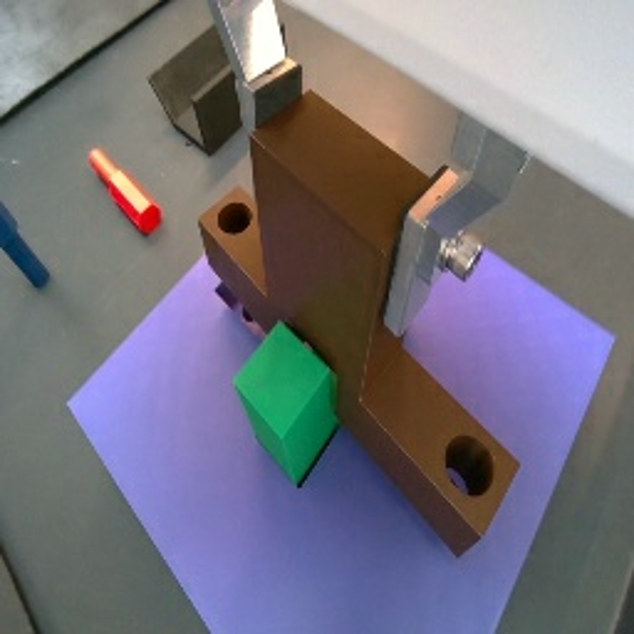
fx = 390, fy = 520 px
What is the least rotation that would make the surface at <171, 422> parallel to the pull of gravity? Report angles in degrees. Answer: 90°.
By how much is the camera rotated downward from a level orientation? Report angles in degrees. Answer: 57°.
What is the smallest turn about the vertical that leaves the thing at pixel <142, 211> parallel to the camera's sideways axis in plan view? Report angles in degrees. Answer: 39°.
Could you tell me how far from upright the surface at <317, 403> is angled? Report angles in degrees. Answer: 0°.
